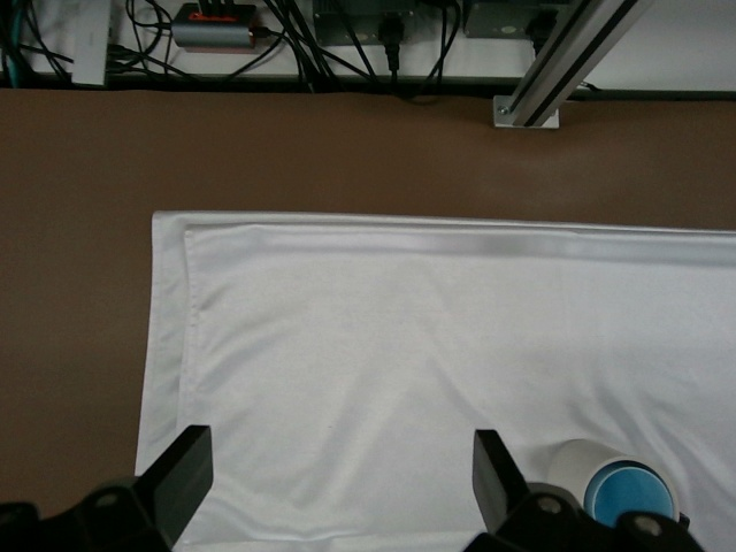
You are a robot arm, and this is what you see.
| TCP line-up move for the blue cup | Right 24.3 centimetres; down 15.2 centimetres. |
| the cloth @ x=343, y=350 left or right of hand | Left. |
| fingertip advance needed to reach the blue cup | 23.5 centimetres. |
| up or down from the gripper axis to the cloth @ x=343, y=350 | Down. |
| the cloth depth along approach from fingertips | 34.2 centimetres. |
